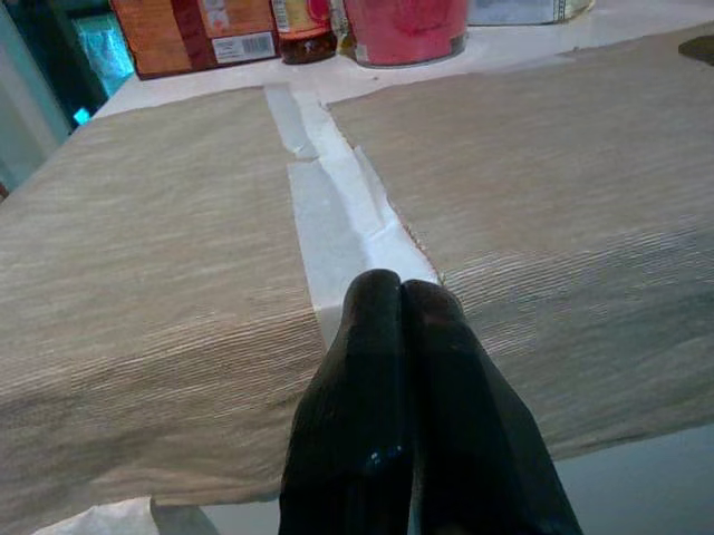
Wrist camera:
Question: Guess how far the spot at pixel (358, 194) is from the lens.
Answer: 22.2 cm

Question: Using depth, how far is the spot at pixel (561, 217) from the spot at pixel (681, 225)?
Answer: 4.2 cm

Question: Could you check if the spot at pixel (681, 225) is closer to the camera than 30 cm? (Y/N)
Answer: Y

Question: What distance separates the spot at pixel (254, 346) from the camera?
Answer: 15.9 cm

Question: From this vantage point, how far off is the spot at pixel (561, 217)?
Answer: 18.2 cm

Question: If you measured straight from the spot at pixel (254, 346) to the spot at pixel (119, 265) with a ruler, what would you get?
Answer: 8.4 cm

Question: How far does the spot at pixel (288, 407) sit from the spot at pixel (180, 356)?
Answer: 4.6 cm

